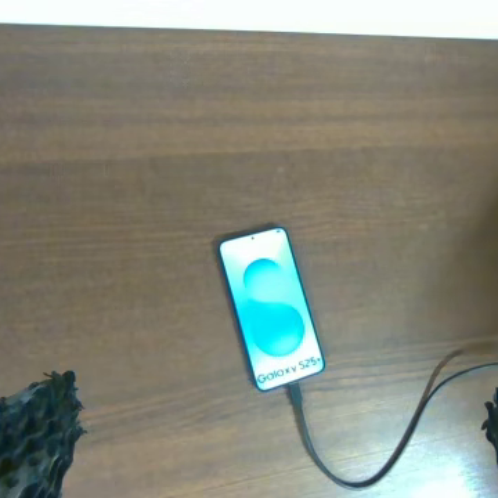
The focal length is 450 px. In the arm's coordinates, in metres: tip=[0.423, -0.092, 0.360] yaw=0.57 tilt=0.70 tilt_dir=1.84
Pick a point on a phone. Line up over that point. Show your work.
Phone: pixel (278, 331)
Spot straight below the gripper: (199, 356)
Offset right in the picture ~ 0.077 m
Offset up in the picture ~ 0.026 m
Picture right, in the arm's axes = (cos(yaw), sin(yaw)) = (cos(0.57), sin(0.57)) = (0.842, 0.540)
Picture up, in the arm's axes = (-sin(yaw), cos(yaw)) = (-0.540, 0.842)
Move = offset right * picture right + offset up * picture up = 0.077 * (0.842, 0.540) + 0.026 * (-0.540, 0.842) = (0.051, 0.063) m
New position = tip + move = (0.423, -0.092) + (0.051, 0.063) = (0.474, -0.029) m
Length of the move = sqrt(0.051**2 + 0.063**2) = 0.081 m
Lined up to begin with (within 0.02 m)? 0.081 >= 0.02, so no
